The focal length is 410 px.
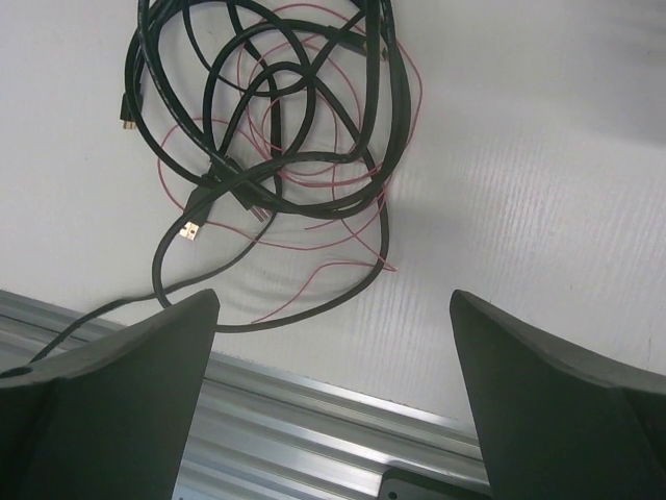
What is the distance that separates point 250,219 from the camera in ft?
0.935

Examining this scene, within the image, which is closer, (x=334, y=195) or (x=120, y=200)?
(x=334, y=195)

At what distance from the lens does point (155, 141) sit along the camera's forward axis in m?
0.265

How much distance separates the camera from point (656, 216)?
0.778ft

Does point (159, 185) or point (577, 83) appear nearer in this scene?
point (577, 83)

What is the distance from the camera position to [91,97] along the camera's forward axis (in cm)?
29.7

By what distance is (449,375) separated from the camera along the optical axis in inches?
10.89

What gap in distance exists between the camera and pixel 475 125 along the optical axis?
0.247 m

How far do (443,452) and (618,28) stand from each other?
28.8 cm

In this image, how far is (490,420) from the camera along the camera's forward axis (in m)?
0.110

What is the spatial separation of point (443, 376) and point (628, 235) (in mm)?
145

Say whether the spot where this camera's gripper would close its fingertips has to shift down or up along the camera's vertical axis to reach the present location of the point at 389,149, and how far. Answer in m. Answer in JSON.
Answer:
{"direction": "up", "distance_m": 0.078}

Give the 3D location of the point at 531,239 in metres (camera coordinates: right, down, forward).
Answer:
(0.124, -0.007, 0.252)

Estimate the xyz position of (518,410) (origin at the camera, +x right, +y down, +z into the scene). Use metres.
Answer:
(0.044, 0.038, 0.093)

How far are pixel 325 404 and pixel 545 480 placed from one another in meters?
0.232

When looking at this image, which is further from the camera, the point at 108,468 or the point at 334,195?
the point at 334,195

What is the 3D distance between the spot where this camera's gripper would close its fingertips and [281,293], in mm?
145

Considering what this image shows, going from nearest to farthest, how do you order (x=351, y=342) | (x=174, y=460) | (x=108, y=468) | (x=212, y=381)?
1. (x=108, y=468)
2. (x=174, y=460)
3. (x=351, y=342)
4. (x=212, y=381)

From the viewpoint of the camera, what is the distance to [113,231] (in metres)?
0.311

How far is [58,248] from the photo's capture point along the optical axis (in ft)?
1.068

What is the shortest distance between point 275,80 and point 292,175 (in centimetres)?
6.1

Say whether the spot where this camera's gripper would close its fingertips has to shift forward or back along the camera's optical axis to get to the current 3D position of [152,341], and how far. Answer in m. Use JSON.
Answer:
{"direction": "back", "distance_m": 0.052}

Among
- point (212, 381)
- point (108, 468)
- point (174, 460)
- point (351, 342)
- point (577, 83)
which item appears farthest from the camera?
point (212, 381)

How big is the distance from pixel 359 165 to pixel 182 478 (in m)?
0.296

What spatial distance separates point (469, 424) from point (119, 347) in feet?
0.850

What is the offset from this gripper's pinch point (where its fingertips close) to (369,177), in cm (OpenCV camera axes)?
(2.5, -6.5, 11.4)

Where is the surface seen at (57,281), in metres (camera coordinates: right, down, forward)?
(-0.230, 0.027, 0.331)
